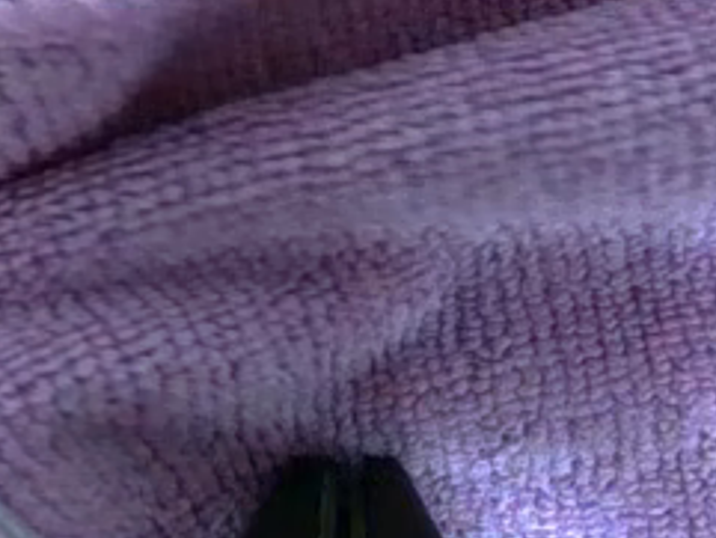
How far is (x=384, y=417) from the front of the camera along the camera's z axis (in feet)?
0.30

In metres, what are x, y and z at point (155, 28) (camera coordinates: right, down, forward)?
(-0.018, -0.021, 0.082)

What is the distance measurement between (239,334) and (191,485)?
16mm

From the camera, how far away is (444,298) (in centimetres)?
8.9

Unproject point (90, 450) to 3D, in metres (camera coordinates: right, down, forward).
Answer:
(-0.024, 0.016, 0.088)

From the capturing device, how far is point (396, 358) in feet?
0.29

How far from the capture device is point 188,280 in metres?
0.09

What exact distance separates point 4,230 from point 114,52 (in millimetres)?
18

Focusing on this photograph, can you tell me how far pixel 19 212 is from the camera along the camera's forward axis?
84 millimetres

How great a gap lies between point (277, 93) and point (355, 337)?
23mm

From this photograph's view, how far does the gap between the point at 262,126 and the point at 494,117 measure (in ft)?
0.07

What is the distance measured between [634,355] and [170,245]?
0.144 ft

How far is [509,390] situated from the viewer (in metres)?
0.09

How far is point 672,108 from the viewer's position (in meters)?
0.08

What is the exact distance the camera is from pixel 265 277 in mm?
87

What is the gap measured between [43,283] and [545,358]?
46 millimetres

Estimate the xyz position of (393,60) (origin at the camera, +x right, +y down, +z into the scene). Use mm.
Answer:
(3, -19, 87)

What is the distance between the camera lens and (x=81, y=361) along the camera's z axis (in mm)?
85
